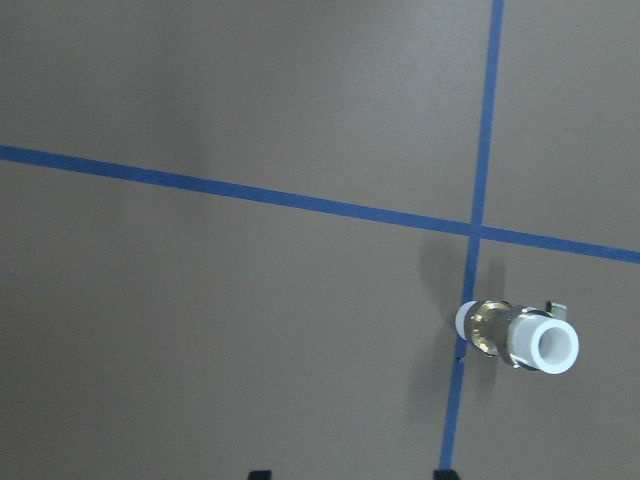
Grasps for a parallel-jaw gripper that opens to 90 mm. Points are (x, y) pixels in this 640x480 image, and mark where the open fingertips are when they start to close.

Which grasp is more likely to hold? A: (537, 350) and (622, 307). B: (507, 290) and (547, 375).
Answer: B

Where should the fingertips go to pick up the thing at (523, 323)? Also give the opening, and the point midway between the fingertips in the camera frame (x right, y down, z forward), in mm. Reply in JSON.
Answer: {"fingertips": [[507, 381], [535, 292]], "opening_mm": 61, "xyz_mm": [133, 62, 305]}

